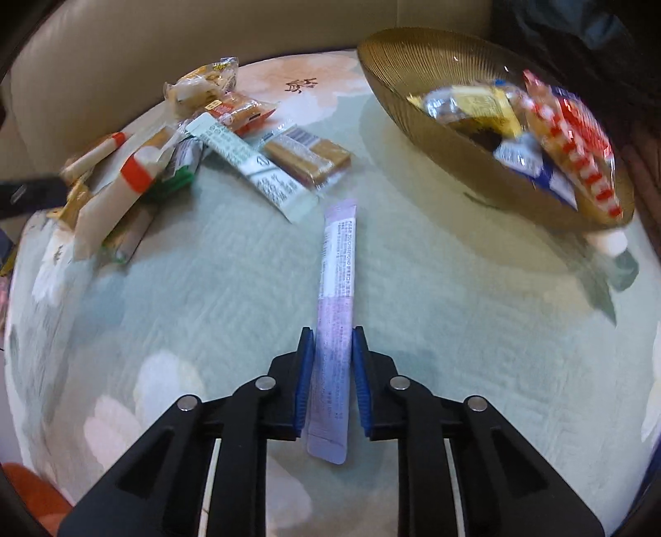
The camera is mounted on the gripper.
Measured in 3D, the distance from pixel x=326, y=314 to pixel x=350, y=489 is 9.9 centimetres.
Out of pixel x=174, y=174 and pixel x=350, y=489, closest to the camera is pixel x=350, y=489.
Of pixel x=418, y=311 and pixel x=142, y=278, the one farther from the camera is pixel x=142, y=278.
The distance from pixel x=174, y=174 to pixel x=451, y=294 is 21.8 centimetres.
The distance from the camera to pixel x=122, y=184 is 12.4 centimetres.
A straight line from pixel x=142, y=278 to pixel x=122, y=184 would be 7.2 centimetres long.
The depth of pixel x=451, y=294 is 13.6 centimetres.
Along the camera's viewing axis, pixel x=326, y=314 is 12.9 centimetres out.
